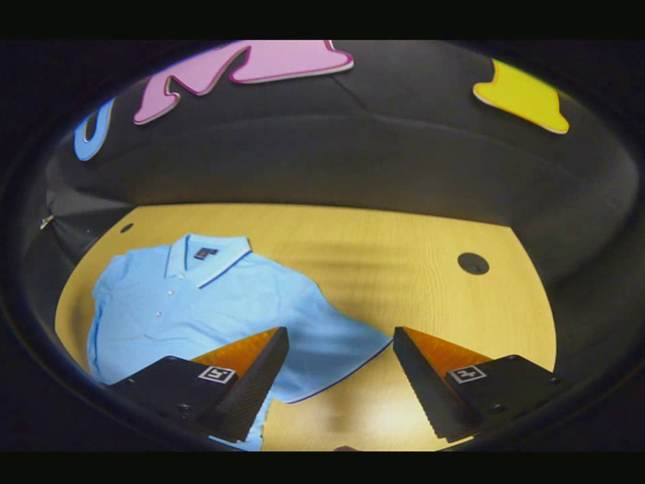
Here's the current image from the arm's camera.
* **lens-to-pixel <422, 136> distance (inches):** 10.9
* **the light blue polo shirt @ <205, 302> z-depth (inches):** 10.9
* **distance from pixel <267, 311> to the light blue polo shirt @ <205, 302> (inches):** 4.1
